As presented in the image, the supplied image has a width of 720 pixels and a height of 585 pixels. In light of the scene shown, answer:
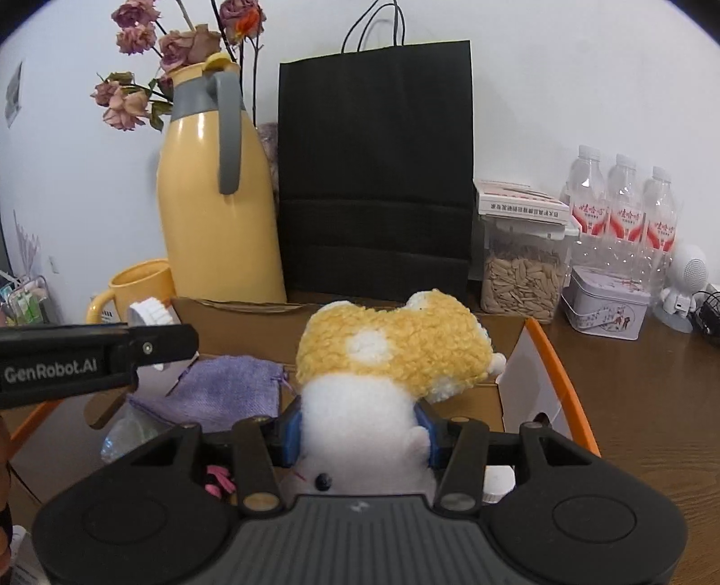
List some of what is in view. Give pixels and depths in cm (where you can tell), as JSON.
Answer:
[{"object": "brown table", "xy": [653, 396]}, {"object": "purple cloth pouch", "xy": [224, 392], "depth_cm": 25.0}, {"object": "tin", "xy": [608, 304], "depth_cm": 31.5}, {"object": "seed jar", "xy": [522, 279], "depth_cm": 34.8}, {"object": "yellow-and-white plush toy", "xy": [392, 351], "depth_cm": 13.2}, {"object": "cap", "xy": [150, 313], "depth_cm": 14.7}]

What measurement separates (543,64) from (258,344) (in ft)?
1.686

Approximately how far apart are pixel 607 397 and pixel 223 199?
41.8cm

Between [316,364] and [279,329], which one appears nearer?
[316,364]

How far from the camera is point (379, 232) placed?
0.398 m

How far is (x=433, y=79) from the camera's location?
286 mm

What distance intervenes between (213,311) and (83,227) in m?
0.982

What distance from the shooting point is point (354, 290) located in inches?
17.40

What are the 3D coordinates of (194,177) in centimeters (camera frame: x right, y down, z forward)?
(-16.7, -14.7, 28.2)

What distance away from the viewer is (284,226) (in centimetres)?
43.5

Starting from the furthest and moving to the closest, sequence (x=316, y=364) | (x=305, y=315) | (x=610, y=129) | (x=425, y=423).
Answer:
1. (x=610, y=129)
2. (x=305, y=315)
3. (x=316, y=364)
4. (x=425, y=423)

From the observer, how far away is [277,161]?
15.74 inches

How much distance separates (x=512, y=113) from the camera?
14.23 inches

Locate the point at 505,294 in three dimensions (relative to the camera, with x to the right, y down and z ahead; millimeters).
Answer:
(169, -36, 367)

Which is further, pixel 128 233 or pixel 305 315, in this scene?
pixel 128 233

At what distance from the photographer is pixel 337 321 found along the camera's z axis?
0.143 meters

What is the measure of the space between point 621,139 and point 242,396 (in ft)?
1.862

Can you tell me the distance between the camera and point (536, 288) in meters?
0.345
